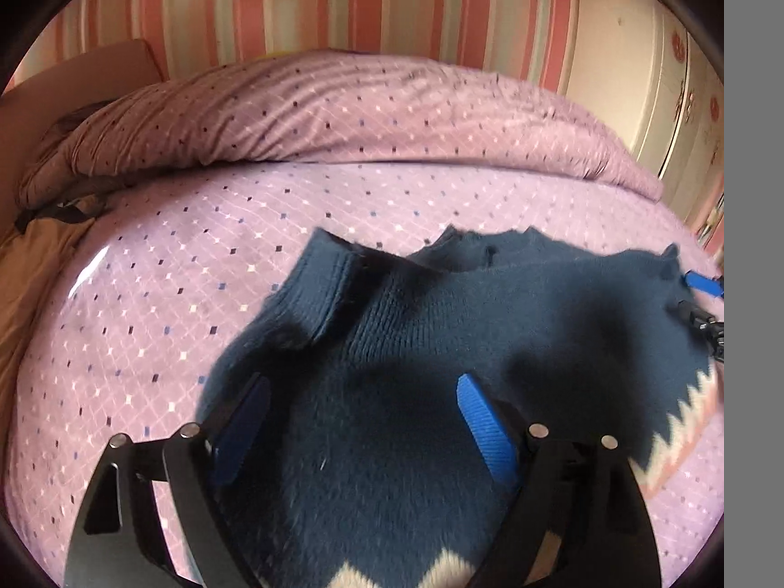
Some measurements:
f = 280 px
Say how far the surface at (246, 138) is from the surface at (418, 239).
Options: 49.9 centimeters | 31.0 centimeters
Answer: 31.0 centimeters
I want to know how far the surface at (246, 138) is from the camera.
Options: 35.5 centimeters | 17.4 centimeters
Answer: 35.5 centimeters
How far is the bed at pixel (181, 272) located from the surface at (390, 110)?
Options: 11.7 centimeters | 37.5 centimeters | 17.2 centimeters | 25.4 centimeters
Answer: 37.5 centimeters
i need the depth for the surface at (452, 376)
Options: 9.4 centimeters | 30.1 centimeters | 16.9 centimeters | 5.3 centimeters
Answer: 16.9 centimeters
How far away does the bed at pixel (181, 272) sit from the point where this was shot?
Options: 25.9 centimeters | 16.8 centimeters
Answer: 25.9 centimeters
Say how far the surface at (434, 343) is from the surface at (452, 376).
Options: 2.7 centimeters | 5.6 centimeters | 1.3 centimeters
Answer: 2.7 centimeters
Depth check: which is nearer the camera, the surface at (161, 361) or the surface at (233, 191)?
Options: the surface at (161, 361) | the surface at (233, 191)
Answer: the surface at (161, 361)
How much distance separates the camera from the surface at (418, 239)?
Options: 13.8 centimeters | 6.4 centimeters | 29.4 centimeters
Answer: 29.4 centimeters
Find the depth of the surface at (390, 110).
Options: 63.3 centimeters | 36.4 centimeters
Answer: 36.4 centimeters
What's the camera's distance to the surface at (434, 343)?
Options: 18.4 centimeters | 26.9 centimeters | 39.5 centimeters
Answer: 18.4 centimeters
